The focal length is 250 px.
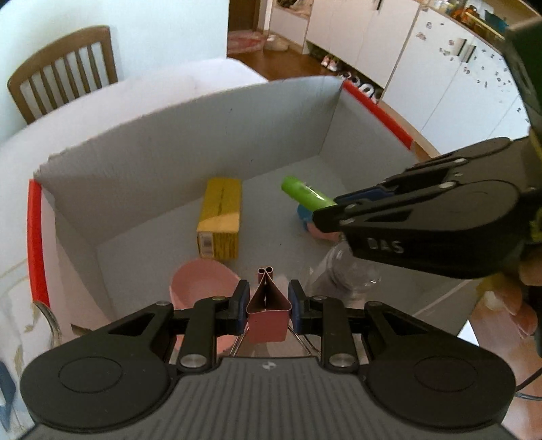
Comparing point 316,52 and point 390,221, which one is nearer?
point 390,221

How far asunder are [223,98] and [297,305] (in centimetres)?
15.4

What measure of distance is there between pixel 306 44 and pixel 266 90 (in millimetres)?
2517

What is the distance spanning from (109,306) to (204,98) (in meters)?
0.185

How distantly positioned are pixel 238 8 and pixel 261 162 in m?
2.901

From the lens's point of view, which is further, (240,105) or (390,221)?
(240,105)

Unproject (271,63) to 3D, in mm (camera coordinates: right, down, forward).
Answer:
(28, -1467, 1951)

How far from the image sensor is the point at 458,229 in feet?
0.203

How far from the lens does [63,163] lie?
0.422 ft

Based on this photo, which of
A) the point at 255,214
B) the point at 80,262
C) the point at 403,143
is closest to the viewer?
the point at 80,262

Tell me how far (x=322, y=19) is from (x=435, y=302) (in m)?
2.419

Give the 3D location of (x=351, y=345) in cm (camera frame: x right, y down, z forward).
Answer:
(2.5, 3.6, 6.7)

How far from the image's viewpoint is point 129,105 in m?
0.319

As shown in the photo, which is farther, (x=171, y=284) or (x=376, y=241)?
(x=171, y=284)

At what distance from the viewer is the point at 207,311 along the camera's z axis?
0.092 metres

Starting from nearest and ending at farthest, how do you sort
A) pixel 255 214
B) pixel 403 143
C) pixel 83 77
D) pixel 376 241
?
pixel 376 241 < pixel 403 143 < pixel 255 214 < pixel 83 77

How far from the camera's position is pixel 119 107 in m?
0.316

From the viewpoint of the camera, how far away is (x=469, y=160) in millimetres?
111

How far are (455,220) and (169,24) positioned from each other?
46.62 inches

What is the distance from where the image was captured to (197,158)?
8.13 inches

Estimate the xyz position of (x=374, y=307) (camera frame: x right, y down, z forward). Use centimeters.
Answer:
(4.2, 3.3, 9.1)

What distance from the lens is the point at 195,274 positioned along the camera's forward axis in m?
0.190

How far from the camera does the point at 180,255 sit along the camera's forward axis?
217 millimetres
